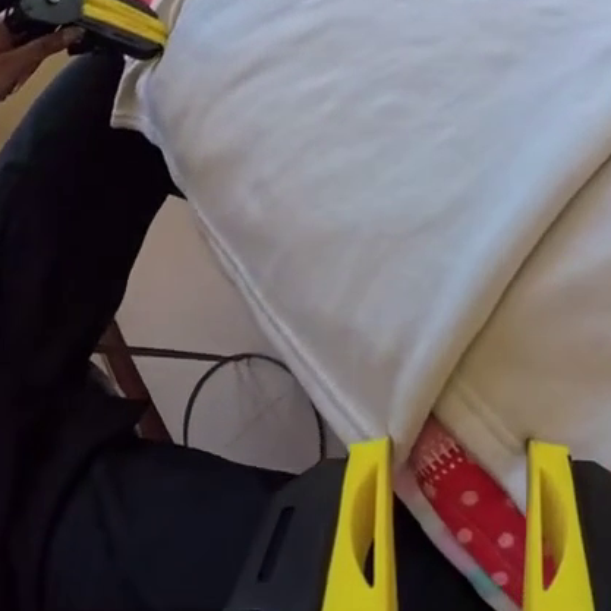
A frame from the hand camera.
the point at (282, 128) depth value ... 225 mm
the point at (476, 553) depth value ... 151 mm
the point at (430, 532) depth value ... 173 mm
